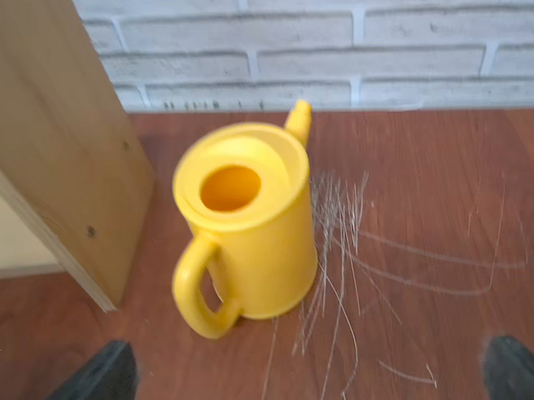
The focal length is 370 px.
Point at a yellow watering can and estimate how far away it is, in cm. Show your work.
Position in the image: (241, 175)
Edge pixels: (238, 123), (246, 317)
Apparent span = √((246 − 238)² + (317 − 123)²) = 194 px
Actual span ≈ 14.7 cm
Depth = focal length × actual span / apparent span = 370 × 14.7 / 194 = 28.0 cm
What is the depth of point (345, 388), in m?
0.271
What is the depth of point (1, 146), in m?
0.216
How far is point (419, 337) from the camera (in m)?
0.293
